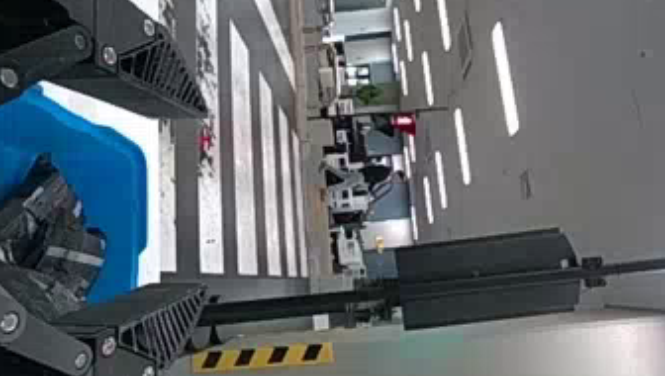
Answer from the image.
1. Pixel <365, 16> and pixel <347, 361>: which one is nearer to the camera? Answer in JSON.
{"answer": "pixel <347, 361>"}
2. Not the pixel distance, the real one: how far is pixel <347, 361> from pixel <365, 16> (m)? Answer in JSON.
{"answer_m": 7.26}
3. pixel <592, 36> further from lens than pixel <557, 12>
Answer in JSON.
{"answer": false}
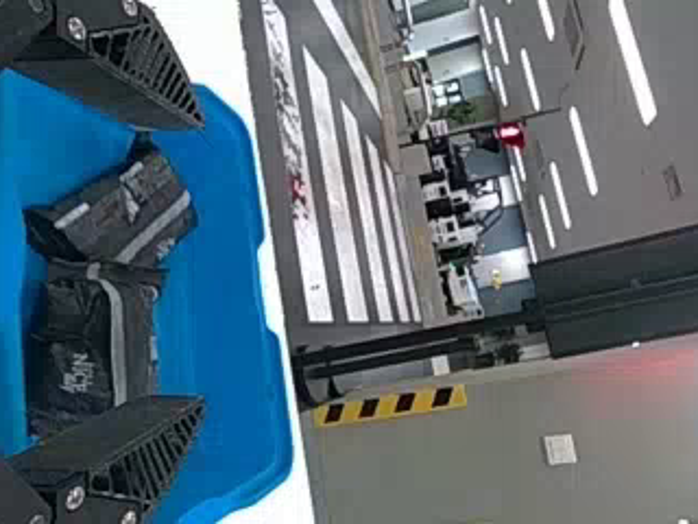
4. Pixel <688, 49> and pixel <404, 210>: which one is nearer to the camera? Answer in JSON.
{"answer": "pixel <688, 49>"}
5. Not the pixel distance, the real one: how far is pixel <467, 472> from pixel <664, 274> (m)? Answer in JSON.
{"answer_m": 1.31}
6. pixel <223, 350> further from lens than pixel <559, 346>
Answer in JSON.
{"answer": false}
